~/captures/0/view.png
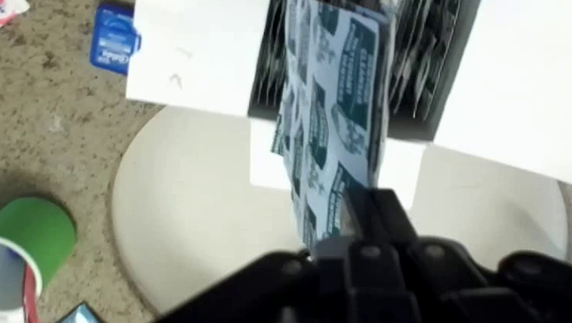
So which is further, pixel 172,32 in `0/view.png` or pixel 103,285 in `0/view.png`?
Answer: Pixel 103,285 in `0/view.png`.
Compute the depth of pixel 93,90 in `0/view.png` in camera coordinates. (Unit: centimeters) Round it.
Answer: 46 cm.
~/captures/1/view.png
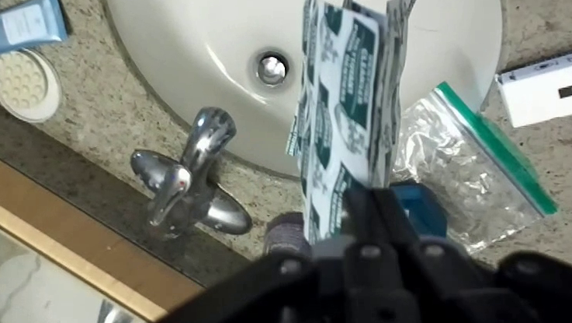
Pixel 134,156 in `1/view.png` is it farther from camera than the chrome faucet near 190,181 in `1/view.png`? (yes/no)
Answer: Yes.
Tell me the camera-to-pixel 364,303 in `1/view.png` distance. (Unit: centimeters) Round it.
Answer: 10 cm.
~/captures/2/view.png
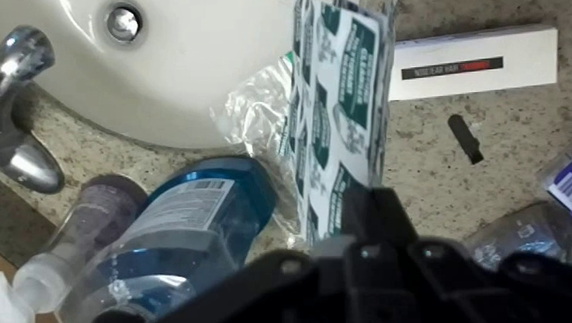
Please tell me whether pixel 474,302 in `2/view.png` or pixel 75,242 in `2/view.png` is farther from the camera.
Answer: Pixel 75,242 in `2/view.png`.
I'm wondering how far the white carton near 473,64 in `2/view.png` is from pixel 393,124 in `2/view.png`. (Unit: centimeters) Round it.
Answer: 9 cm.
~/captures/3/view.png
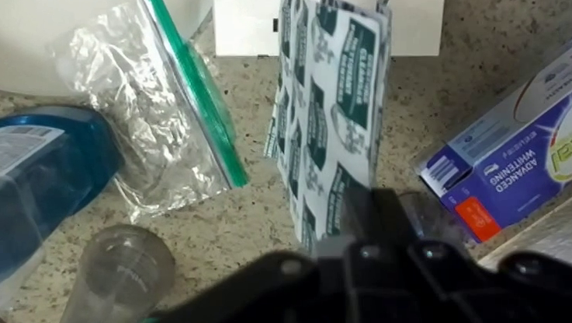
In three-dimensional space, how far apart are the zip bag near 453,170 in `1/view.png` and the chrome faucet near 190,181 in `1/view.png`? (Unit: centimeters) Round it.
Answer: 26 cm.
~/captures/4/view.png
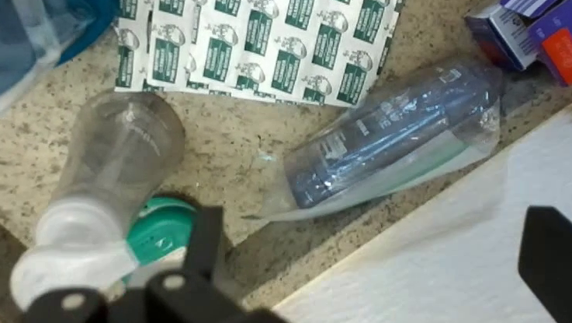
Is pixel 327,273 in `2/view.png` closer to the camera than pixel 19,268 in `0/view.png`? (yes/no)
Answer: Yes.
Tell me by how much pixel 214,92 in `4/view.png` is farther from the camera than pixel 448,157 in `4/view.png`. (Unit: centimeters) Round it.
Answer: 6 cm.
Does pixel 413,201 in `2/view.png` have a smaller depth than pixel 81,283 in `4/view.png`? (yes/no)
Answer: No.
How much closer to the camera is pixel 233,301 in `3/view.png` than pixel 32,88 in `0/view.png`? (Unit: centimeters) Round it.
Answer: 36 cm.
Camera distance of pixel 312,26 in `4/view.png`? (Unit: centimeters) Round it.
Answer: 39 cm.
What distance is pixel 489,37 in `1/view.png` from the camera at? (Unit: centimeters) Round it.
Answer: 52 cm.
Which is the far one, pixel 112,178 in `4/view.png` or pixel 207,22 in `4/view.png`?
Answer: Pixel 207,22 in `4/view.png`.
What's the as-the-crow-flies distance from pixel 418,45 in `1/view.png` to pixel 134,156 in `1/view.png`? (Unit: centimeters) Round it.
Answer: 34 cm.
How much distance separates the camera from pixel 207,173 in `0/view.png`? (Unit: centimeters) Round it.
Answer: 50 cm.
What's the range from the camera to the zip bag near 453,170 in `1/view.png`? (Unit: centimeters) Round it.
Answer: 57 cm.
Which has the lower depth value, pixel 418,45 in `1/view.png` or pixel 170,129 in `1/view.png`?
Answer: Pixel 418,45 in `1/view.png`.
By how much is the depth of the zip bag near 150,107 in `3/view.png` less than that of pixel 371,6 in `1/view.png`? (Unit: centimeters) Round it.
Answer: 9 cm.
